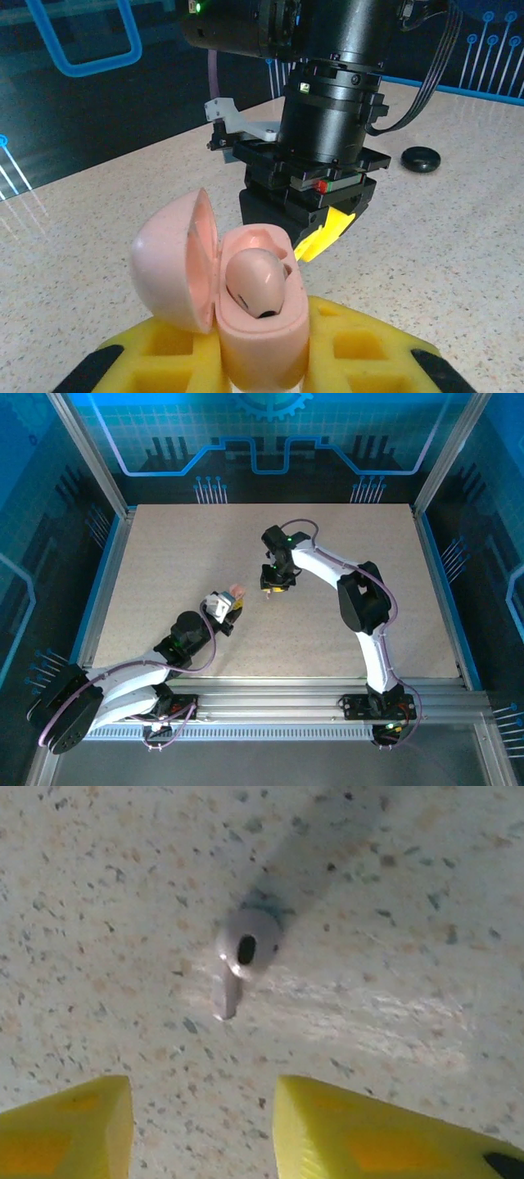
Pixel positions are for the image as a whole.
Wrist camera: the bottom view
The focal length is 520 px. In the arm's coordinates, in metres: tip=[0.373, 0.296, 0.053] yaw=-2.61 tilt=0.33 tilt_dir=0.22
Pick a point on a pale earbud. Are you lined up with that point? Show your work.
Pale earbud: at (241, 949)
Going straight down, the gripper lands at: (251, 989)
Error right in the image ≈ -0.001 m
Error up in the image ≈ 0.014 m
Image right, in the arm's axes = (cos(yaw), sin(yaw)) = (cos(-2.61), sin(-2.61)) = (-0.862, -0.507)
Image up, in the arm's axes = (-sin(yaw), cos(yaw)) = (0.507, -0.862)
Move = error right · image right + error up · image up = -0.001 · (-0.862, -0.507) + 0.014 · (0.507, -0.862) = (0.008, -0.012) m
New position = tip + move = (0.373, 0.296) + (0.008, -0.012) = (0.381, 0.284) m
Distance to move = √(0.008² + (-0.012)²) = 0.014 m
Lined up (within 0.02 m)? 0.014 < 0.02, so yes
